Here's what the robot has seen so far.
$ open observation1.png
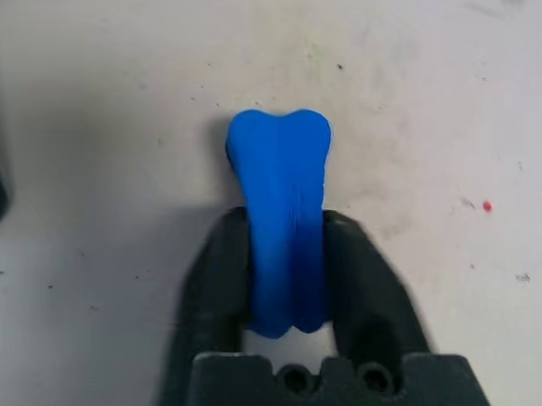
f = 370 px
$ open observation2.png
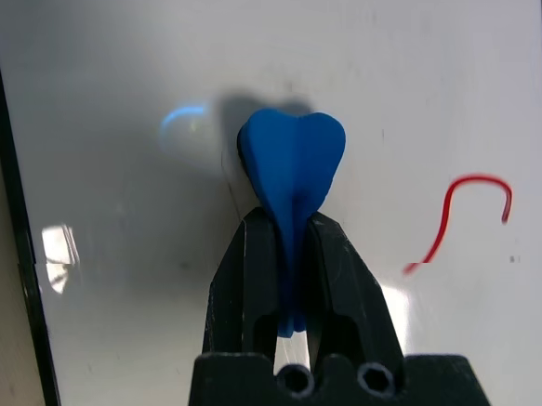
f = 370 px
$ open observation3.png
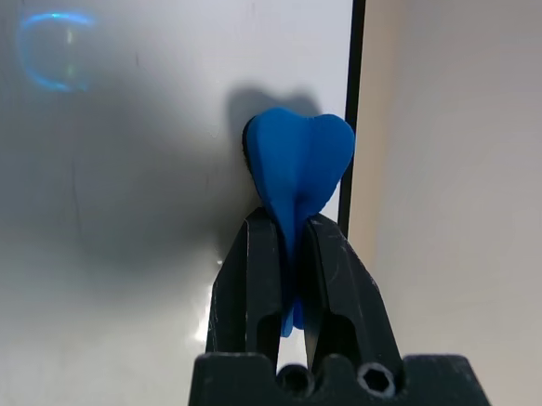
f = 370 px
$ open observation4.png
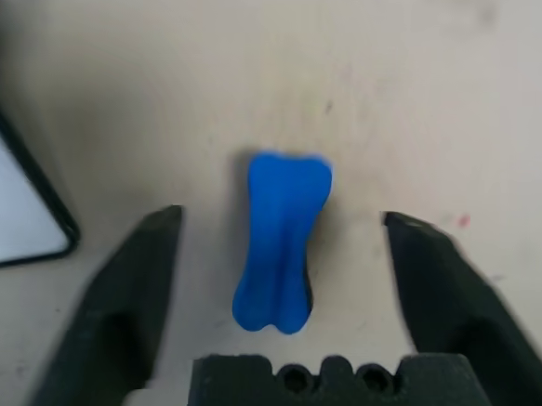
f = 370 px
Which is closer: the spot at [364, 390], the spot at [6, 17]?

spot at [364, 390]

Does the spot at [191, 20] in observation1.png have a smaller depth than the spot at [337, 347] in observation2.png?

No.

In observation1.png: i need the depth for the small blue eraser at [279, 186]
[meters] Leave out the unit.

0.111

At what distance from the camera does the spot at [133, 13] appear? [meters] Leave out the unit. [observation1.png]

0.134

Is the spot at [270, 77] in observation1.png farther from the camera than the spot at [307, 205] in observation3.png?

Yes.

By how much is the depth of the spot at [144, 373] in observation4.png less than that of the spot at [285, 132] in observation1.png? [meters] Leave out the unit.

0.029

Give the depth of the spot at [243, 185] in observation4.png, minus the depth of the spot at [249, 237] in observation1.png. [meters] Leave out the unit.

0.029

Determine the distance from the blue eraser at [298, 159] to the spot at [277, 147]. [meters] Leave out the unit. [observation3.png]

0.008

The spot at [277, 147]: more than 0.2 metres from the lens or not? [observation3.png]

No.

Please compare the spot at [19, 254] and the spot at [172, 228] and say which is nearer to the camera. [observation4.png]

spot at [172, 228]

